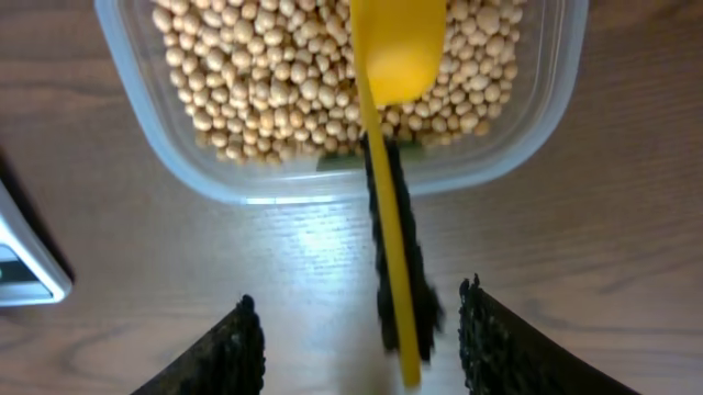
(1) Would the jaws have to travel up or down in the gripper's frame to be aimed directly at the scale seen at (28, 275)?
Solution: It's down in the gripper's frame.
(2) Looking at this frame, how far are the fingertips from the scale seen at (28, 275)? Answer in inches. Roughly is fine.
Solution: I estimate 11 inches.
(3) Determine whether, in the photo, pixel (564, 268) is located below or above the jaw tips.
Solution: Pixel (564, 268) appears above the jaw tips in the photo.
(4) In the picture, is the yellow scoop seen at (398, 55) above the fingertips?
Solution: Yes.
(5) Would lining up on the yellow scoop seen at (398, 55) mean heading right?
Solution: yes
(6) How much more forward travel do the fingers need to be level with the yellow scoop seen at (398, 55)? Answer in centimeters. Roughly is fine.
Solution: Roughly 6 centimeters ahead of the tips.
